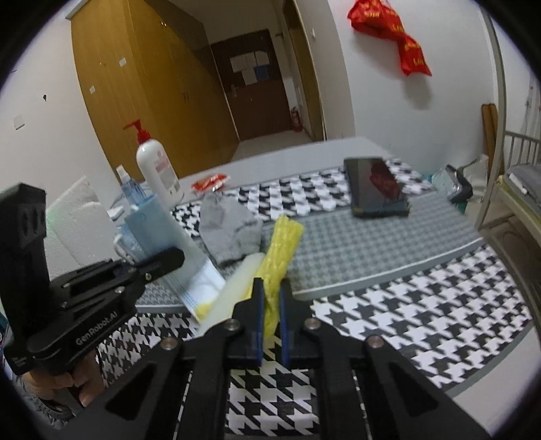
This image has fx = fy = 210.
1. How far does the camera sit from point 302,137?
A) 10.0 ft
B) 21.7 ft
A
2. Give me the depth of point 267,228.
A) 0.4 ft
B) 0.9 ft
B
3. How far apart are point 227,57 and point 416,136 in real space, point to point?
A) 5.8 ft
B) 10.9 ft
B
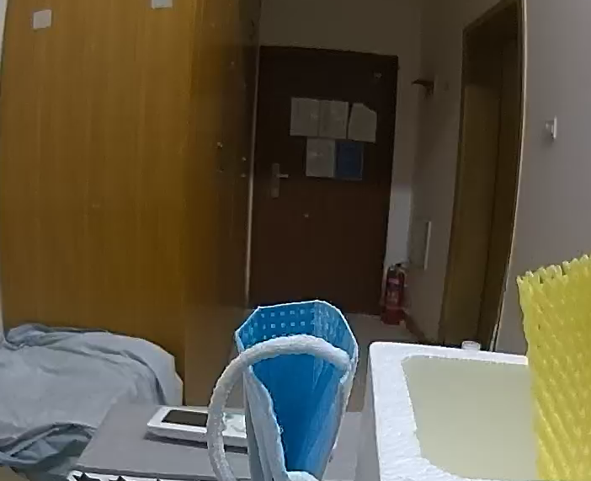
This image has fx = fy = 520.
4. How far does the camera sit from point 350,40?
A) 12.6 ft
B) 3.7 ft
C) 6.8 ft
A
5. Give me the depth of point 91,398.
A) 7.0 ft
B) 2.5 ft
C) 5.0 ft
D) 3.5 ft
D
6. How far apart are point 402,176 and point 350,40 in real space, point to point?
A) 3.8 ft
B) 2.0 ft
A
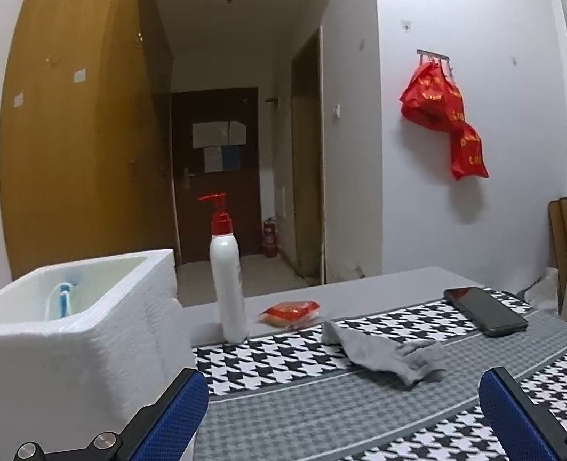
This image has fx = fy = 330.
7. How far does the camera sit from point 292,452?
A) 0.4 ft
B) 0.8 ft
B
8. Give me the depth of point 453,35.
A) 2.1 ft
B) 4.5 ft
B
9. How far apart are point 508,68 and point 266,89 in real space, point to point?
A) 9.4 ft
B) 20.2 ft
A
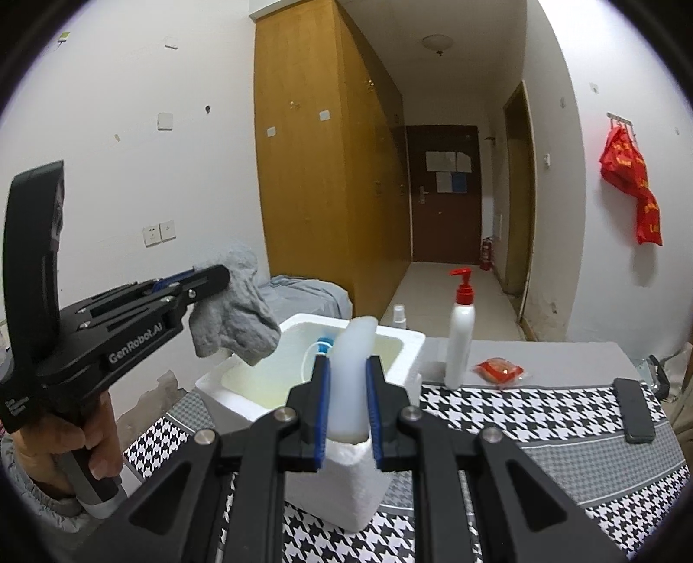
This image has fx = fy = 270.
10. How far does the camera sit from point 170,316?
A) 0.2 ft
B) 0.4 ft
B
11. Give me the depth of point 536,215.
A) 3.0 ft
B) 5.1 ft
C) 1.8 ft
B
12. How far apart are point 363,505 and point 301,77 in real space, point to point?
A) 3.8 ft
B) 2.4 ft
C) 1.6 ft
D) 5.9 ft
D
